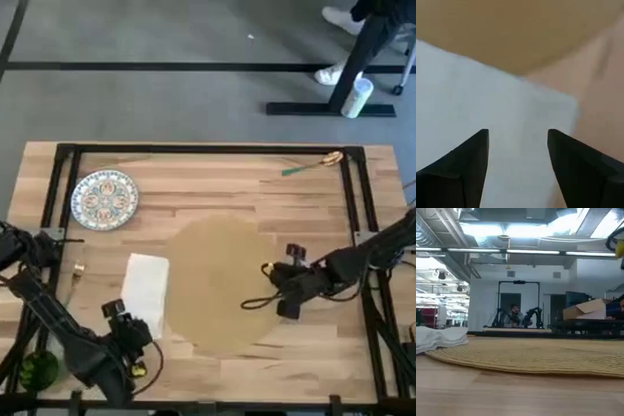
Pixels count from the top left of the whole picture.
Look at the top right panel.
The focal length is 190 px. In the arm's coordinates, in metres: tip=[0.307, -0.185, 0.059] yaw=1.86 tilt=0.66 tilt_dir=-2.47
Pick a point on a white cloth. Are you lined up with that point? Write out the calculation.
White cloth: pixel (454, 109)
Going straight down, the gripper lands at: (527, 143)
Error right in the picture ~ -0.072 m
Error up in the picture ~ 0.035 m
Picture right, in the arm's axes = (cos(yaw), sin(yaw)) = (cos(1.86), sin(1.86)) = (-0.285, 0.958)
Picture up, in the arm's axes = (-sin(yaw), cos(yaw)) = (-0.958, -0.285)
Move = error right * picture right + error up * picture up = -0.072 * (-0.285, 0.958) + 0.035 * (-0.958, -0.285) = (-0.013, -0.079) m
Goal = tip + move = (0.307, -0.185) + (-0.013, -0.079) = (0.294, -0.264) m
Distance to move = sqrt((-0.013)**2 + (-0.079)**2) = 0.080 m
Lined up (within 0.02 m)? 0.080 >= 0.02, so no
